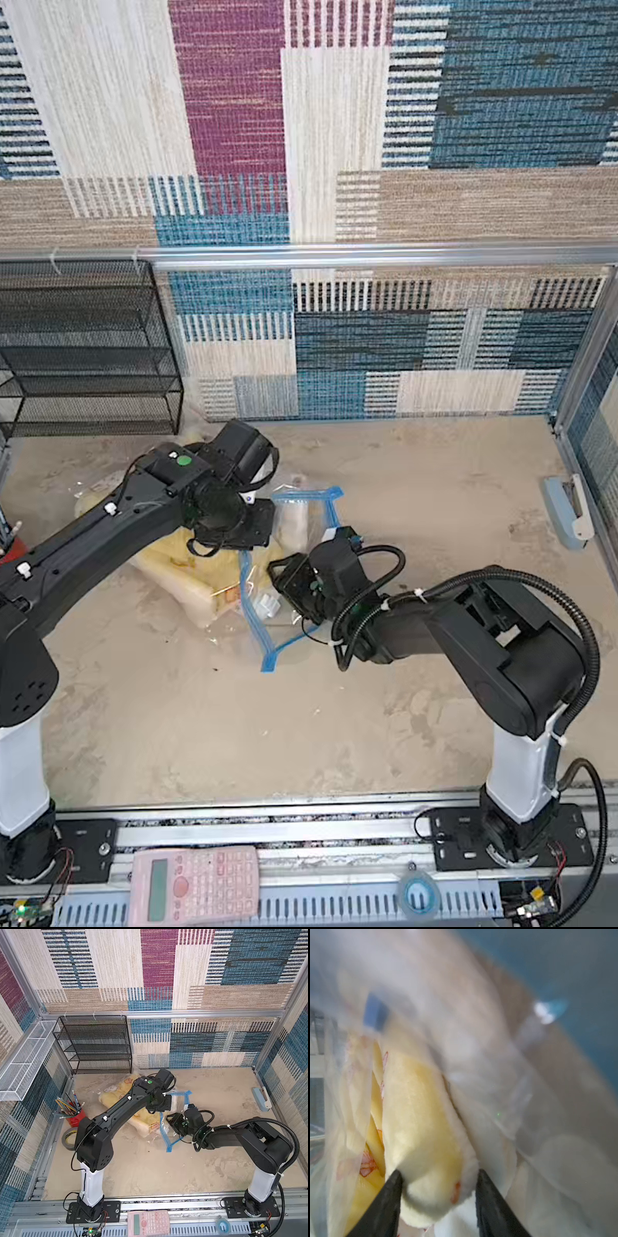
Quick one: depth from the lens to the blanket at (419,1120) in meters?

It's about 0.087 m away.

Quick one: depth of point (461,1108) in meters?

It's about 0.099 m away.

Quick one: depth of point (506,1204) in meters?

It's about 0.073 m away.

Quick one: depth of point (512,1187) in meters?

It's about 0.115 m away.

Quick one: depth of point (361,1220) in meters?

It's about 0.057 m away.

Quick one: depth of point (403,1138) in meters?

It's about 0.087 m away.

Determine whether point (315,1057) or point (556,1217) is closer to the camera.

The nearer one is point (556,1217).

